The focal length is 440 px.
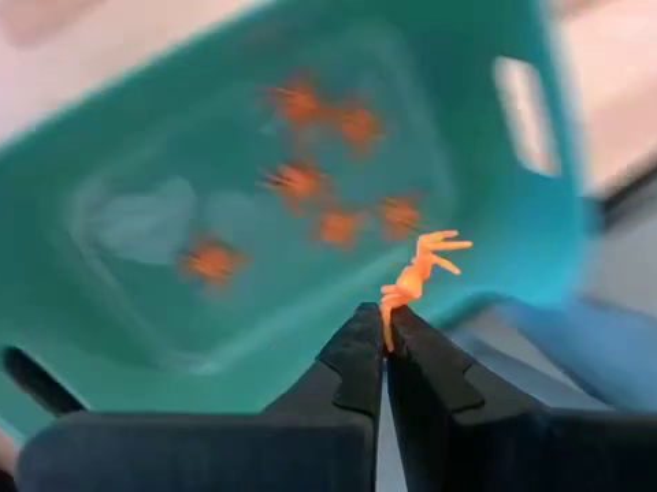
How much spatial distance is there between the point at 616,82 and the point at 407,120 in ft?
0.434

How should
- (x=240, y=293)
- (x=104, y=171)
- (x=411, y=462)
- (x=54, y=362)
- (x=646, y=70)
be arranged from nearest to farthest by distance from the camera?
(x=411, y=462) < (x=54, y=362) < (x=104, y=171) < (x=240, y=293) < (x=646, y=70)

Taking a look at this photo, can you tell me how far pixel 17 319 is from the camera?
0.501ft

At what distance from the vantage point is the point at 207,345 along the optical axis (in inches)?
8.85

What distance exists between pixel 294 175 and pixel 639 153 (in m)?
0.218

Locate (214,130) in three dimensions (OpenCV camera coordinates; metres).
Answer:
(-0.049, -0.049, 0.191)

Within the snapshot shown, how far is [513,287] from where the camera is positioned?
0.637 ft

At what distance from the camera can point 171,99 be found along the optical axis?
0.579 feet

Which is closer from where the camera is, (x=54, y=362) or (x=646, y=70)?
(x=54, y=362)

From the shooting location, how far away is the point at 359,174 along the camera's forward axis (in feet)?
0.708

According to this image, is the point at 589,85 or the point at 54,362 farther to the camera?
the point at 589,85

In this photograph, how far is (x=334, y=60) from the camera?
0.639ft

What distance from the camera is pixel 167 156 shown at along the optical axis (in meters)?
0.190

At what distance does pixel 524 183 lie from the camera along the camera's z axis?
18.6 centimetres

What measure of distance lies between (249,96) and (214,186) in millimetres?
42

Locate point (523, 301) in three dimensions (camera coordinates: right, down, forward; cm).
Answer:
(8.5, 2.4, 19.0)

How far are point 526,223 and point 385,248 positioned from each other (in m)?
0.071

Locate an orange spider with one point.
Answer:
[418,274]
